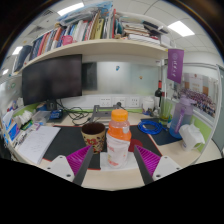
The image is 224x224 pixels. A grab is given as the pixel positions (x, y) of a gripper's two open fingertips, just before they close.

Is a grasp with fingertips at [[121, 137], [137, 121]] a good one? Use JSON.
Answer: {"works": false, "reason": "slips"}

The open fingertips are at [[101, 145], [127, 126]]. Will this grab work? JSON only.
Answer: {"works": false, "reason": "finger_hits_object"}

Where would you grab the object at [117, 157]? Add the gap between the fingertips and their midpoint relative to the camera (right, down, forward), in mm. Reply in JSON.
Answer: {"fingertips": [[103, 120], [133, 130]], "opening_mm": 84, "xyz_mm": [12, 32, 207]}

